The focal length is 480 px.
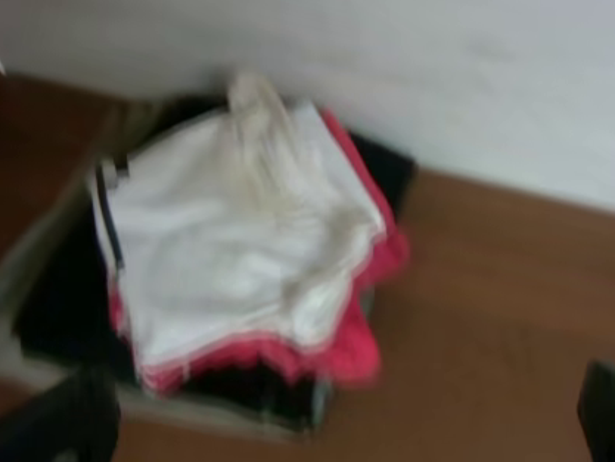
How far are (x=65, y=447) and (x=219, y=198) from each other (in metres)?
0.314

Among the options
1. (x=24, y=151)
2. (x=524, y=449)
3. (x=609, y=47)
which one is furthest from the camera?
(x=24, y=151)

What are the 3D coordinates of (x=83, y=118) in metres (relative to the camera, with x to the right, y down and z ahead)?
(-0.254, -0.128, 0.567)

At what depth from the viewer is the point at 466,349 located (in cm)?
43.6

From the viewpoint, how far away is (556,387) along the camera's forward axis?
16.45 inches

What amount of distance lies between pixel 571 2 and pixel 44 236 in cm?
49.2

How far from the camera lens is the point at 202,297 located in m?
0.351

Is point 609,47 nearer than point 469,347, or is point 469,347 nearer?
point 609,47

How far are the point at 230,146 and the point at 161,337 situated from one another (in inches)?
6.25

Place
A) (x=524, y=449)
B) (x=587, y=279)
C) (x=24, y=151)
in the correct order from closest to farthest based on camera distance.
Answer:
(x=524, y=449), (x=587, y=279), (x=24, y=151)

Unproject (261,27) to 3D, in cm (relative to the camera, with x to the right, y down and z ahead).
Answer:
(-4.0, -18.3, 43.1)

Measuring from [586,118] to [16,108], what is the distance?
0.607 m

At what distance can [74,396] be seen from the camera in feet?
0.282

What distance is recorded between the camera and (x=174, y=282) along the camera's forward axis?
35.8cm

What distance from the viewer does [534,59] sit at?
0.371 m

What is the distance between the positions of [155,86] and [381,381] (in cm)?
39.5

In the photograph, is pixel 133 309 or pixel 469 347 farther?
pixel 469 347

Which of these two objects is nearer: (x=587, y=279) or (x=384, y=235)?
(x=384, y=235)

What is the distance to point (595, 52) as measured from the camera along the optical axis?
34.9 cm

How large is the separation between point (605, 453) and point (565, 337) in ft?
1.346

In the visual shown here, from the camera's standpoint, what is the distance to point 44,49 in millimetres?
548

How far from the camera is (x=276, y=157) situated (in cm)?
38.8

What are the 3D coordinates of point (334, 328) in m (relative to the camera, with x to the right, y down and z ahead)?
(0.021, 0.074, 0.369)
